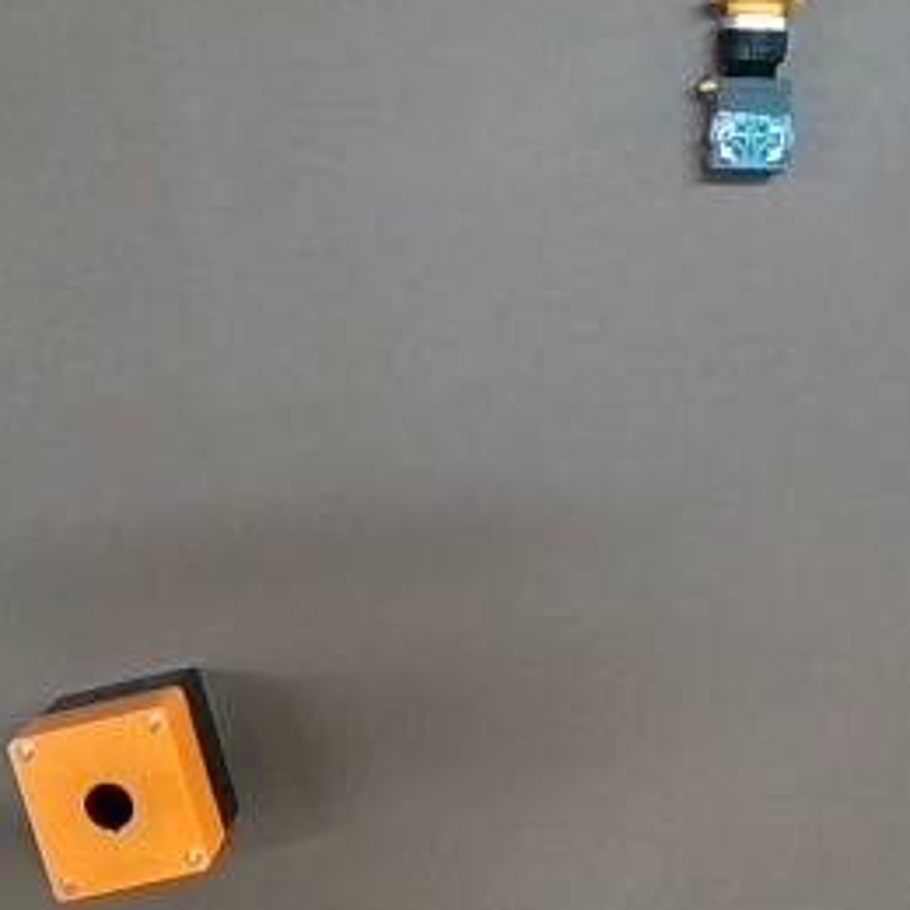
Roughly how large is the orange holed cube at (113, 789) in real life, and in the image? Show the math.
Physical span ≈ 8.6 cm
Edges: (30, 814), (221, 758)
Span in the image = √((221 - 30)² + (814 - 758)²) = 199 px
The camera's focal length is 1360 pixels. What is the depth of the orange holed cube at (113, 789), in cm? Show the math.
Depth = focal length × physical span / span in the image = 1360 × 8.6 / 199 = 58.8 cm
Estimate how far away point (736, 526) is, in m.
0.637
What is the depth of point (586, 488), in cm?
63.4
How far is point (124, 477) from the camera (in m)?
0.633
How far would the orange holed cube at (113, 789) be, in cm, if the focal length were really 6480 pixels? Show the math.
Depth = focal length × physical span / span in the image = 6480 × 8.6 / 199 = 280.0 cm
